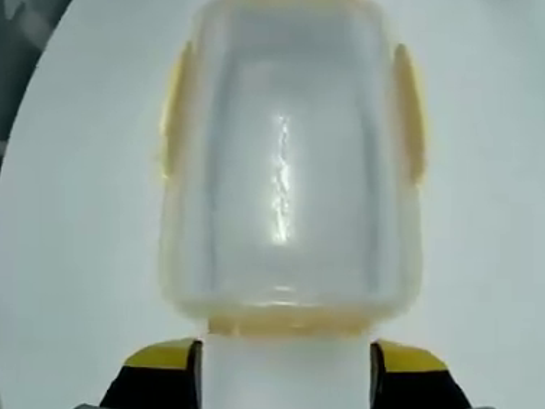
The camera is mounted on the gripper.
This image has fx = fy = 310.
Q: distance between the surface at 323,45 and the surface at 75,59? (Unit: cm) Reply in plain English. My estimate is 22.8 cm.
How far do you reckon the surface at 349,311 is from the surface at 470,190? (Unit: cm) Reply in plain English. Somewhere around 12.1 cm.
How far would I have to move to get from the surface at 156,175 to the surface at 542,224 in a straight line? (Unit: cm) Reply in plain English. Close to 29.9 cm.
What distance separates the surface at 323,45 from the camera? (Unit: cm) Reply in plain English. It's 21.1 cm away.
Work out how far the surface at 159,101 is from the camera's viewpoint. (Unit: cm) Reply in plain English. The depth is 20.8 cm.
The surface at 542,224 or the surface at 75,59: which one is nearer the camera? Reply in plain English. the surface at 542,224
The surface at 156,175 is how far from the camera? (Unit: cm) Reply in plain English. Roughly 19.6 cm.
